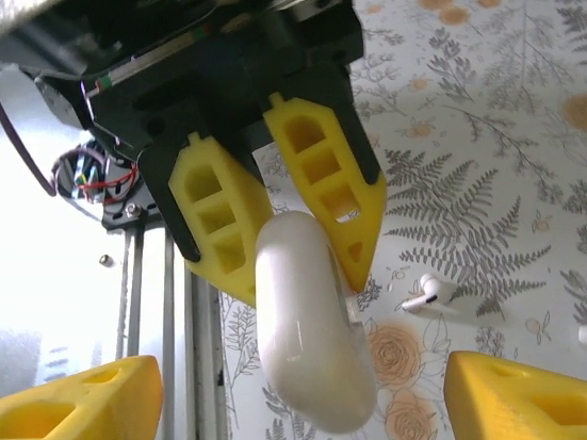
**Question:** Please tell me whether the spot at <365, 312> or the table at pixel <508, 121> is farther from the camera.
A) the spot at <365, 312>
B) the table at pixel <508, 121>
**Answer:** B

**Question:** Distance from camera to the spot at <484, 60> minus distance to the spot at <185, 87>: what is it?
A) 93.2in
B) 21.0in
C) 10.0in
D) 44.2in
**Answer:** C

**Question:** How far does the camera sit from the spot at <289, 25>?
A) 1.2in
B) 2.4in
C) 4.9in
D) 9.9in
**Answer:** C

**Question:** Can you estimate how far the spot at <185, 87> is from the table at pixel <508, 121>?
A) 11.9in
B) 21.4in
**Answer:** A

**Question:** Which one's further back, the spot at <202, 330> or the spot at <96, 62>?
A) the spot at <202, 330>
B) the spot at <96, 62>
**Answer:** A

**Question:** How far do you reckon the spot at <289, 25> is from the spot at <484, 60>?
A) 21.4in
B) 13.0in
C) 35.2in
**Answer:** B

**Question:** The spot at <162, 21> is how far from the camera?
A) 1.8in
B) 3.7in
**Answer:** B

